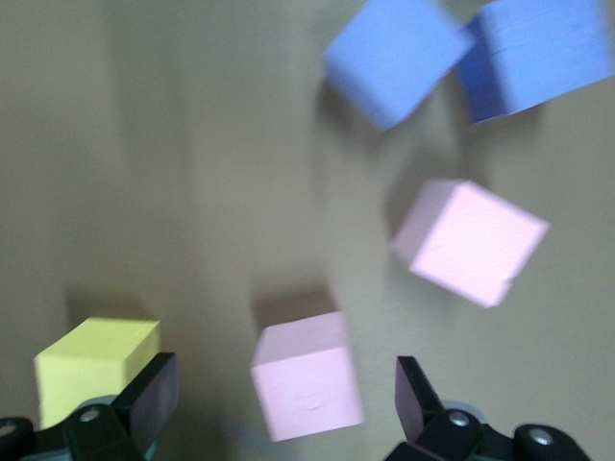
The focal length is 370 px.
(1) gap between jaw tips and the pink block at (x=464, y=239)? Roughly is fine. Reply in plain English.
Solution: The gap between the jaw tips and the pink block at (x=464, y=239) is about 13 centimetres.
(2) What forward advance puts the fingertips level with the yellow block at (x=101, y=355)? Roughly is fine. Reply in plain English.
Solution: The forward distance from the fingertips along the tool axis to the yellow block at (x=101, y=355) is 9 centimetres.
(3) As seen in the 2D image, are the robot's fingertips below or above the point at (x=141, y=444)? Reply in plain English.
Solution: In the 2D image, the robot's fingertips are above the point at (x=141, y=444).
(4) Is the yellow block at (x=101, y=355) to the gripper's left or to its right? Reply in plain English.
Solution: The lateral correction needed for the yellow block at (x=101, y=355) is to the left.
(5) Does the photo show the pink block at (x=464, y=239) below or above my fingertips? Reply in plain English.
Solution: In the photo, the pink block at (x=464, y=239) is above the fingertips.
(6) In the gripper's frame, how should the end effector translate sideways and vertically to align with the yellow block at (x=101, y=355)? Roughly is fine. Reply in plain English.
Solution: To line the gripper up with the yellow block at (x=101, y=355) in its own frame, it should move 13 centimetres left and 3 centimetres down.
